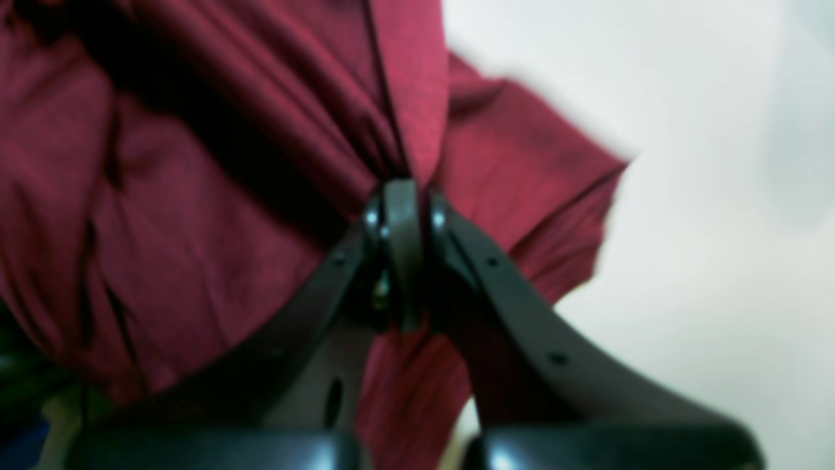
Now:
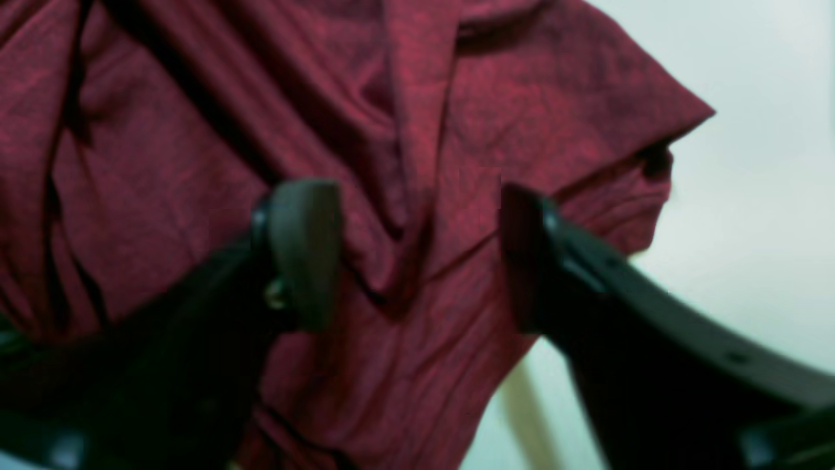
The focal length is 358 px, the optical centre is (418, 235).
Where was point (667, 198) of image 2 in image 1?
[604, 238]
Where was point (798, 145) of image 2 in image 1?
[711, 199]
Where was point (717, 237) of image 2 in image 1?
[646, 275]
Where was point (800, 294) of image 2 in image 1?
[718, 324]
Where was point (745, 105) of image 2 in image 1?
[665, 167]
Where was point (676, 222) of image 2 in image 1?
[610, 263]
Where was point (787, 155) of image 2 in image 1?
[702, 207]
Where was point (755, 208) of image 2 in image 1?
[676, 251]
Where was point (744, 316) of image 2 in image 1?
[671, 342]
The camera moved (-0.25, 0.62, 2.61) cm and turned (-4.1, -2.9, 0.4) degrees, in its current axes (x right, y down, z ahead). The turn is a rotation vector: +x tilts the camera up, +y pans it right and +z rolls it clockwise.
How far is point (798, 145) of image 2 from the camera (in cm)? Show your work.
Same point in image 1: (711, 199)
Lens distortion: too large to triangulate
Depth by eye ≈ 16.4 cm
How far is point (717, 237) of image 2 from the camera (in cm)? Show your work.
Same point in image 1: (646, 275)
Lens distortion: small
With the camera's turn undone = (646, 275) rotated by (4.1, 2.9, -0.4) degrees = (671, 248)
Parallax in x = 671 - 717 = -46 px
Pixels from centre = 671 - 418 = 253 px
Depth = (focal length * move right - pixels from centre * move ahead) / parallax = (358 * (-0.25) - 253 * 2.61) / (-46) = (-89.5 - 660.33) / (-46) = -749.83 / (-46) = 16.3 cm
